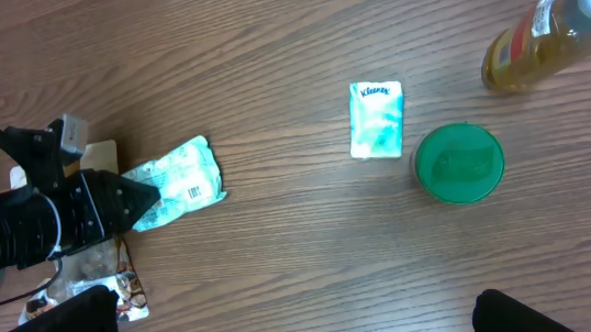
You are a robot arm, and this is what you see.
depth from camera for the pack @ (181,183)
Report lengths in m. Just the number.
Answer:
0.411
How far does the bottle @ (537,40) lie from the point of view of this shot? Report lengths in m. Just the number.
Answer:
0.233
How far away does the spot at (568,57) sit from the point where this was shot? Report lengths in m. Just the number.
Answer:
0.235
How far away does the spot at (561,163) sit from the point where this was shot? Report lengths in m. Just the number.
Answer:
0.334
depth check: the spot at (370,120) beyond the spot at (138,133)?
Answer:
Nope.
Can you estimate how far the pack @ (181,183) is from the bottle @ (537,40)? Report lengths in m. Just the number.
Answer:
0.356
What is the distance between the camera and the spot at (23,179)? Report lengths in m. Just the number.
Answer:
0.457
